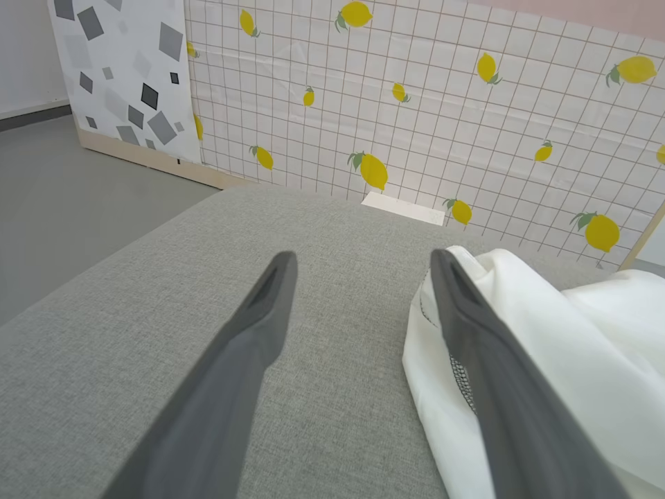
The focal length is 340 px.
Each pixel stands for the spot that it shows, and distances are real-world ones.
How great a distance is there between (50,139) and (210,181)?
2.388 ft

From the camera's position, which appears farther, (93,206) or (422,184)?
(93,206)

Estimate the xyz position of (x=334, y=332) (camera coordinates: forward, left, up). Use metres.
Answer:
(0.248, -0.001, -0.059)

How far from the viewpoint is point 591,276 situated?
1.118 ft

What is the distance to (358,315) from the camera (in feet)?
0.863

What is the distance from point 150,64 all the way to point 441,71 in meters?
0.810

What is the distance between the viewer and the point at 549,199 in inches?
30.41

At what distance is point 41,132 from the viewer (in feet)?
4.425

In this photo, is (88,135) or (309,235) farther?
(88,135)

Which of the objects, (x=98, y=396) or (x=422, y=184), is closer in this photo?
(x=98, y=396)

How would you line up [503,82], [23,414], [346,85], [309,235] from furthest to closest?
[346,85] > [503,82] > [309,235] > [23,414]

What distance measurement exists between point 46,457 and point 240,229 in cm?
22.8

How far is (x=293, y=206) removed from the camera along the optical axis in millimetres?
411

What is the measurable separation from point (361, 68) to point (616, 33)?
1.657 ft

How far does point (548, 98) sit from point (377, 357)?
0.723 metres

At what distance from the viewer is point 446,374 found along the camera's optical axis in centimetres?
21.6

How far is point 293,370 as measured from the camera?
221 mm

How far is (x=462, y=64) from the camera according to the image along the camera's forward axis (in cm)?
70.1

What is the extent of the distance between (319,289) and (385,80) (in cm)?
66.1

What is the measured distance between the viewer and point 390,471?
17.7cm

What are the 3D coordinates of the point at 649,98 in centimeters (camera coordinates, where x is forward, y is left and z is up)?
(60.8, -62.0, 29.5)

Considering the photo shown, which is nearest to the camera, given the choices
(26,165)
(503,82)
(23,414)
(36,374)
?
(23,414)

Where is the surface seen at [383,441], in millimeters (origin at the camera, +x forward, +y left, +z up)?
(189, -28, -106)
